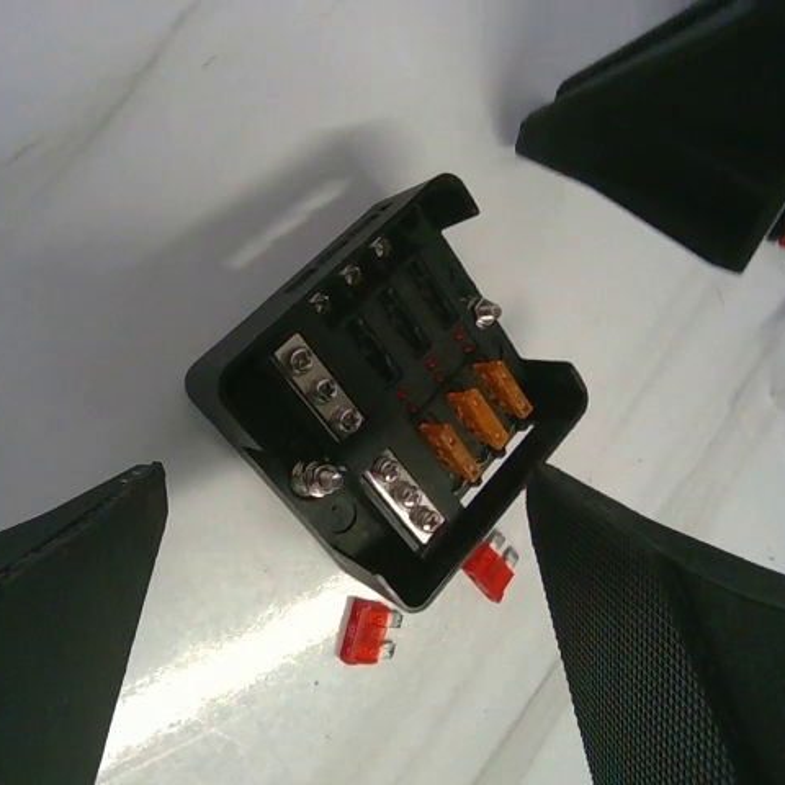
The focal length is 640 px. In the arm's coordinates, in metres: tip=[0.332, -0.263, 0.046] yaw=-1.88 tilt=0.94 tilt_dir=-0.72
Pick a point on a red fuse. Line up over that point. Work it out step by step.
Red fuse: pixel (493, 565)
Spot straight below the gripper: (284, 461)
Gap right in the image ~ 0.083 m
Gap up in the image ~ -0.044 m
Image right, in the arm's axes = (cos(yaw), sin(yaw)) = (cos(-1.88), sin(-1.88)) = (-0.304, -0.953)
Image up, in the arm's axes = (-sin(yaw), cos(yaw)) = (0.953, -0.304)
Move = gap right * image right + gap up * image up = 0.083 * (-0.304, -0.953) + (-0.044) * (0.953, -0.304) = (-0.067, -0.066) m
Goal = tip + move = (0.332, -0.263) + (-0.067, -0.066) = (0.265, -0.329) m
Length of the move = sqrt((-0.067)**2 + (-0.066)**2) = 0.094 m
Already lined up (within 0.02 m)? 0.094 >= 0.02, so no
